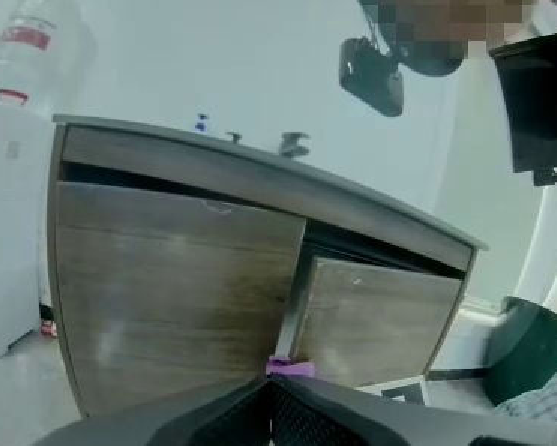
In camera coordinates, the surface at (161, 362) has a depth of 29.9 centimetres.
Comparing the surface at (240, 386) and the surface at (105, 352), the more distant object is the surface at (105, 352).
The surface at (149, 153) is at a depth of 27.0 centimetres.
